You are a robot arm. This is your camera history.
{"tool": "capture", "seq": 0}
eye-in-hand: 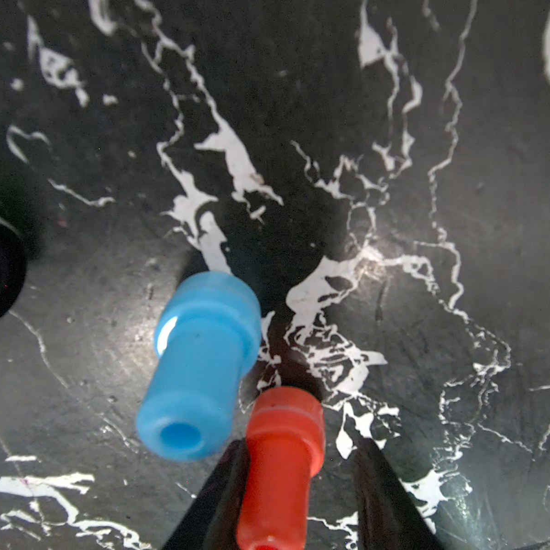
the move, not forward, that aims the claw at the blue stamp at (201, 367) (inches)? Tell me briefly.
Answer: Shift it 0.8 inches to the left and 1.8 inches up.
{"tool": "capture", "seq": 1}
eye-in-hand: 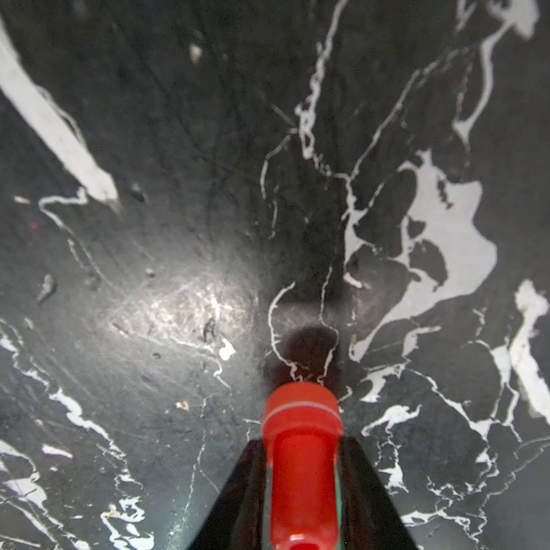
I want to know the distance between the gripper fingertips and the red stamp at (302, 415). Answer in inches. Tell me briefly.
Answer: My estimate: 0.6 inches.
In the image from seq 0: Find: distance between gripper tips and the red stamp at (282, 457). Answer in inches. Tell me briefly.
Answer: Estimated at 0.7 inches.
